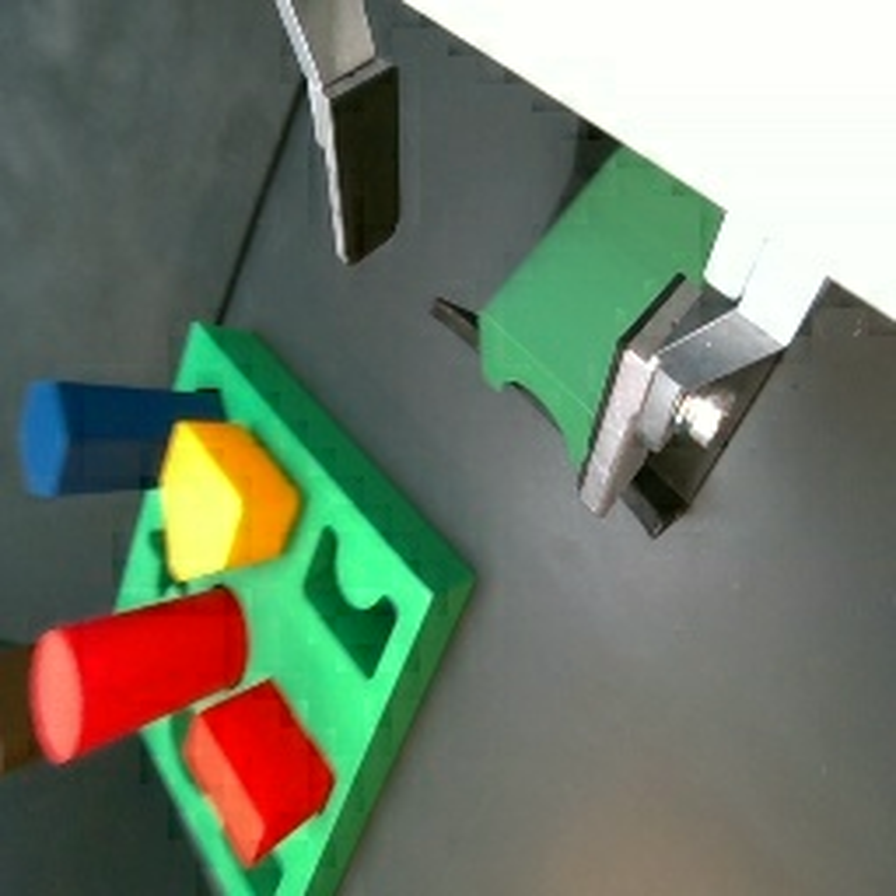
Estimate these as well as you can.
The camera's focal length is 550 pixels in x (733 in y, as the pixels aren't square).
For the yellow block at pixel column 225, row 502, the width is 77 millimetres.
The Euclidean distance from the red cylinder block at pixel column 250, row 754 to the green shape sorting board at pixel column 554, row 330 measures 232 millimetres.
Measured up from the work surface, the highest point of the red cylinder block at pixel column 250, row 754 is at 101 millimetres.
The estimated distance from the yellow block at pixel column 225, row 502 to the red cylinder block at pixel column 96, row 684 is 92 millimetres.
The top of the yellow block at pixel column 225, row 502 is 101 millimetres above the work surface.
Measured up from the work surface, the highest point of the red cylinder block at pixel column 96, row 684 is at 151 millimetres.
